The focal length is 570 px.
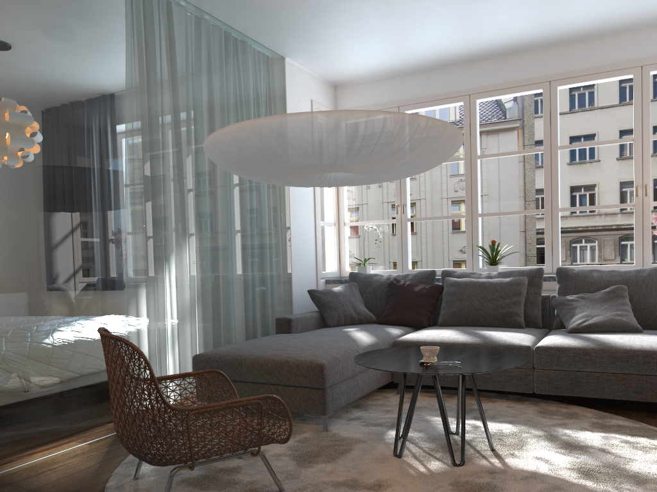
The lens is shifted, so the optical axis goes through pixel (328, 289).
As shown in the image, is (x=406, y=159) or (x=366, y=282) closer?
(x=406, y=159)

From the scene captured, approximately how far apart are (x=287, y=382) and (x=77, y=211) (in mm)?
1501

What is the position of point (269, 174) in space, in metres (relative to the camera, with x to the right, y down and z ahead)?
(-0.33, -0.63, 3.11)

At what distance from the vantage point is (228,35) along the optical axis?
4.29m

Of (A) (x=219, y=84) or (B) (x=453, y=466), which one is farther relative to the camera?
(A) (x=219, y=84)

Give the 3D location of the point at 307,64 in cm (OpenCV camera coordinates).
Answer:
(-20, -205, 517)

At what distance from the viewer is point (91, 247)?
10.4 ft

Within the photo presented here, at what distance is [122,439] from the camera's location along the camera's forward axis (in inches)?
93.0

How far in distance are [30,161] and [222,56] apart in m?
1.89

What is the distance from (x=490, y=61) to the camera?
16.7 feet

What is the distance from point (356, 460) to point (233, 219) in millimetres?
2277

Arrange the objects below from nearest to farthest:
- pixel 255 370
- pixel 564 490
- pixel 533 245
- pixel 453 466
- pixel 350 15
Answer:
pixel 564 490 → pixel 453 466 → pixel 255 370 → pixel 350 15 → pixel 533 245

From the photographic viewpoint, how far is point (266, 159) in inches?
112

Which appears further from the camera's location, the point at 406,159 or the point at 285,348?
the point at 285,348

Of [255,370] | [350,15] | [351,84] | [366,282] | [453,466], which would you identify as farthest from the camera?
[351,84]

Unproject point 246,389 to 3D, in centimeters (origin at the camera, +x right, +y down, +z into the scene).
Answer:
(-50, 61, 345)

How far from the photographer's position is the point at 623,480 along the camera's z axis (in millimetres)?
2381

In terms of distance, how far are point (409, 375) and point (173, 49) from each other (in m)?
2.73

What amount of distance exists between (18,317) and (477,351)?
2327mm

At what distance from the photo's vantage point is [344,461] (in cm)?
269

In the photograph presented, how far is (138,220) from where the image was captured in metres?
3.49

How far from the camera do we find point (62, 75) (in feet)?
9.93

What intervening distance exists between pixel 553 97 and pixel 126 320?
3.91m
